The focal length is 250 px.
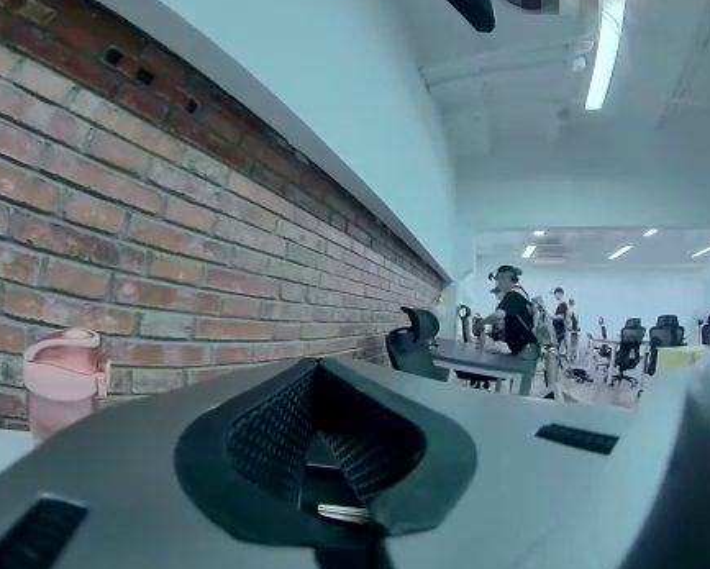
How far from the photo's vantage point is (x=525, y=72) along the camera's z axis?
4.320 ft

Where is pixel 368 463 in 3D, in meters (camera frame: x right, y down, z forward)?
(0.006, 0.066, 0.085)

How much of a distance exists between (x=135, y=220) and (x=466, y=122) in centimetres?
315.8

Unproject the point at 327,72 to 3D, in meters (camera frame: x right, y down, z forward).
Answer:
(-0.068, -0.612, 0.556)

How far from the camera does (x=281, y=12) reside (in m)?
0.368

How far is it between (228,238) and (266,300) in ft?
0.689

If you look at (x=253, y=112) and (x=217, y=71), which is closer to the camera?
(x=217, y=71)

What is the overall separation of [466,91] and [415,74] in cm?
94.8

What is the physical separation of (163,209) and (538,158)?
3.872m

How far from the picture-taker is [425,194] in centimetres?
157.0

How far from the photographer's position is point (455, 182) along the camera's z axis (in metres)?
3.031

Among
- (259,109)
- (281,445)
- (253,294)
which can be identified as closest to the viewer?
(281,445)

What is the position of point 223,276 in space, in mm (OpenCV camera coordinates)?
(-306, -12, 535)

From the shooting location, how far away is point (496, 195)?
2.884 m

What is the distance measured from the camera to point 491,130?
8.558ft

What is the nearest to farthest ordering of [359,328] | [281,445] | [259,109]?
1. [281,445]
2. [259,109]
3. [359,328]

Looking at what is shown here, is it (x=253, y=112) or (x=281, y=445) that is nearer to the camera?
(x=281, y=445)

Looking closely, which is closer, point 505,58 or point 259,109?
point 259,109

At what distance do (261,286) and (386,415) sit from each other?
621 millimetres

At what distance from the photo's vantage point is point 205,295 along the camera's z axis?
502 mm

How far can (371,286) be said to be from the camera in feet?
4.135

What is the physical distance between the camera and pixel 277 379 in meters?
0.094

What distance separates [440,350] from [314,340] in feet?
4.660
